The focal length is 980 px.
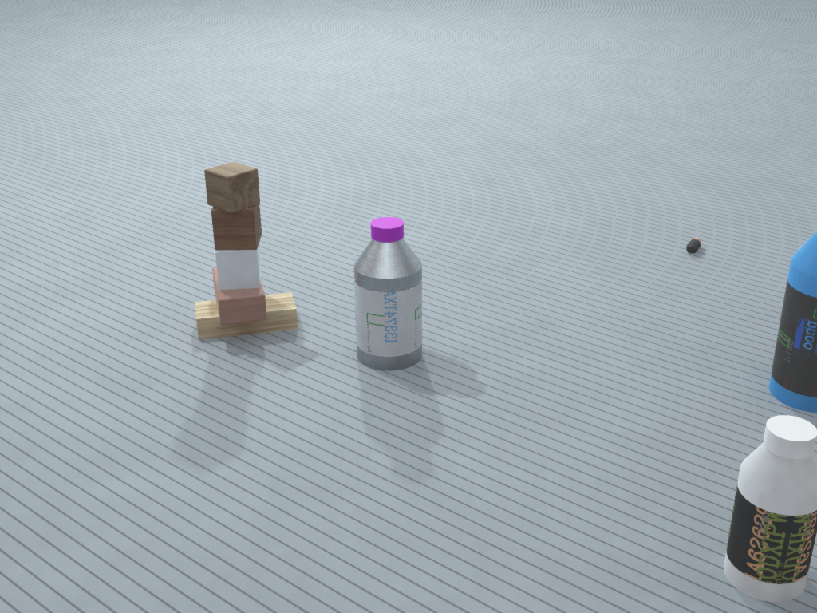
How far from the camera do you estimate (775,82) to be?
6.451 ft

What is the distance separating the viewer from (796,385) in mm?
846

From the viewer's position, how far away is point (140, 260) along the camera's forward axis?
116.5 centimetres

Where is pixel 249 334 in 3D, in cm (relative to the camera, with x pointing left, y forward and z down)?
(16.0, 99.0, 2.8)

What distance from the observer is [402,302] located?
893 millimetres

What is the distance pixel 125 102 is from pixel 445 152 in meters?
0.68

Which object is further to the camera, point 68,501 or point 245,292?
point 245,292

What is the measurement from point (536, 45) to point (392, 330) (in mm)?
1592

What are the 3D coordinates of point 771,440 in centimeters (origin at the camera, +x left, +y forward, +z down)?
(-22.5, 61.0, 8.3)

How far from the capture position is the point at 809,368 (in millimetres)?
834

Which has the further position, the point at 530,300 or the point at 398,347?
the point at 530,300

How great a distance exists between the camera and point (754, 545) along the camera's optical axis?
2.065 ft

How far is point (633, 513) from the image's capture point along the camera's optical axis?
725 millimetres

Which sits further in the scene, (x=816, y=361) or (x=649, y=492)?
(x=816, y=361)

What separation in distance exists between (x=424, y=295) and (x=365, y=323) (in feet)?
0.57

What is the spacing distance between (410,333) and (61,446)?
318 mm

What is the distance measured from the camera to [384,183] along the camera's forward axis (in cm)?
141.4

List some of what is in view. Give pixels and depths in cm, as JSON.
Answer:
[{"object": "bottle", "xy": [388, 299], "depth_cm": 88.9}]
